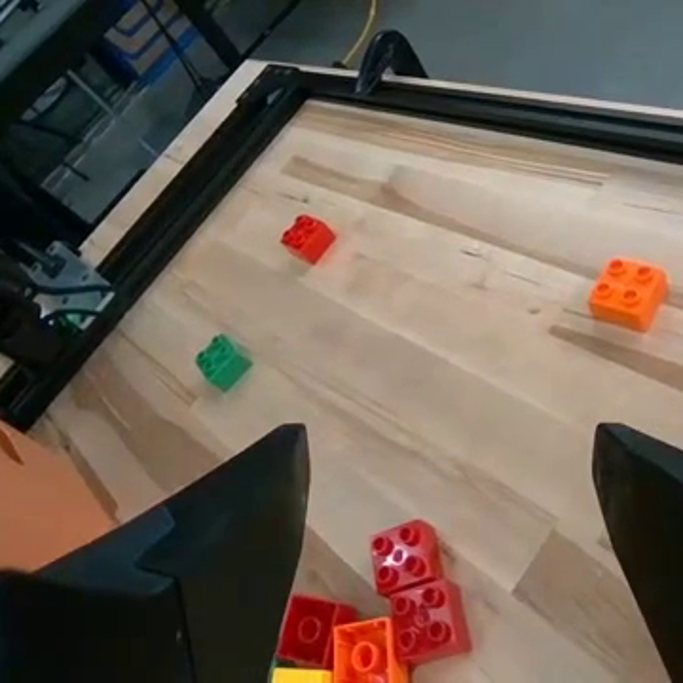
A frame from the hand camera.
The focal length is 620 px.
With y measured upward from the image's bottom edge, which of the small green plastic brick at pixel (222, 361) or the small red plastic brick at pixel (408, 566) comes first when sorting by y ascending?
the small red plastic brick

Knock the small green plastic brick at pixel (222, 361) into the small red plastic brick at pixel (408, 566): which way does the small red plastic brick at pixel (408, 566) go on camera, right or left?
right

